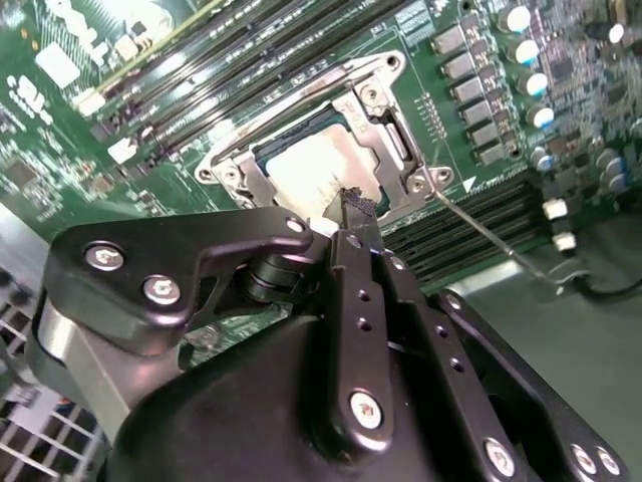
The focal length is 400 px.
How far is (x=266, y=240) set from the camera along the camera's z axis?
103 millimetres

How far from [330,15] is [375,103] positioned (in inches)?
1.43

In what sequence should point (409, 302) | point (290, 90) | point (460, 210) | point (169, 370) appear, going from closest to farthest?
point (169, 370) → point (409, 302) → point (290, 90) → point (460, 210)

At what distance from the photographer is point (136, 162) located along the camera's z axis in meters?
0.162

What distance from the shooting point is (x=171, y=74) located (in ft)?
0.507

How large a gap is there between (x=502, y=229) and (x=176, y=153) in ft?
0.519

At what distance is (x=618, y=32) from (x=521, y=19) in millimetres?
34

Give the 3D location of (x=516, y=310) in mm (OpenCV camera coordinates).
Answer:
(95, 35, 192)

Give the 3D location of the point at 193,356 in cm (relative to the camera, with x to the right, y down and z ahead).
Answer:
(-8.0, 7.5, 24.9)

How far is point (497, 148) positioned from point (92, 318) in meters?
0.160

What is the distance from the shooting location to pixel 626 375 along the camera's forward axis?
14.7 centimetres

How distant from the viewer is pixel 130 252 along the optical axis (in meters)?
0.077

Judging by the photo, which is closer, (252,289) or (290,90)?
(252,289)

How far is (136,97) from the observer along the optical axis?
15.7 centimetres

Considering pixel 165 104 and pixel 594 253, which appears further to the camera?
pixel 594 253

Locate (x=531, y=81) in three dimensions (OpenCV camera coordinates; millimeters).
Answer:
(82, -60, 152)

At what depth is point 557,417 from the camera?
0.090 meters

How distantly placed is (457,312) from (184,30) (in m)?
0.138

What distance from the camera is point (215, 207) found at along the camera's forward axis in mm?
192

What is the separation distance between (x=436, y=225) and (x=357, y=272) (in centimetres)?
10.0

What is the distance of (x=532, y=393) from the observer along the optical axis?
0.096m

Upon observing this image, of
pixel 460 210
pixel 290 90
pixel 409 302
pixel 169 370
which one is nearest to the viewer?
pixel 169 370

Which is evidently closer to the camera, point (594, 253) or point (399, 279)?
point (399, 279)
